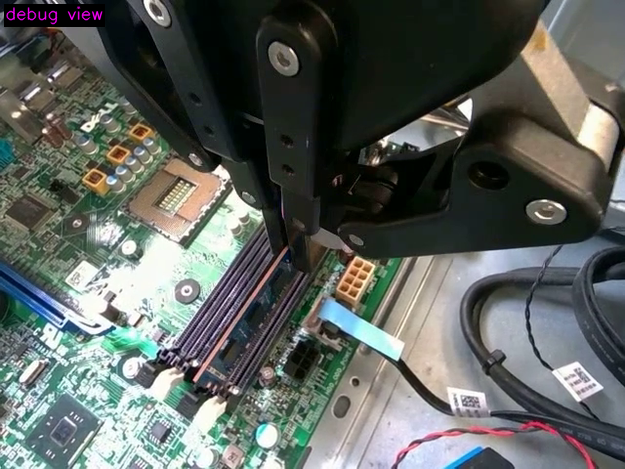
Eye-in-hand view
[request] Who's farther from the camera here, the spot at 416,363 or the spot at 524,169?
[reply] the spot at 416,363
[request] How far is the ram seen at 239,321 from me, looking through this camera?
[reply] around 166 millimetres
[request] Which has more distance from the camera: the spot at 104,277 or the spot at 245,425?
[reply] the spot at 104,277
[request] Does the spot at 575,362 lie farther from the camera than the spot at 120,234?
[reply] nope
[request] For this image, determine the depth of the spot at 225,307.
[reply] around 170 millimetres
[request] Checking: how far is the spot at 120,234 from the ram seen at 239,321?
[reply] around 83 millimetres
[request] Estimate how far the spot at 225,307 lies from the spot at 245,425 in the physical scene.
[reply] around 49 millimetres
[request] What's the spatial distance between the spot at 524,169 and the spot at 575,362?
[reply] around 143 millimetres
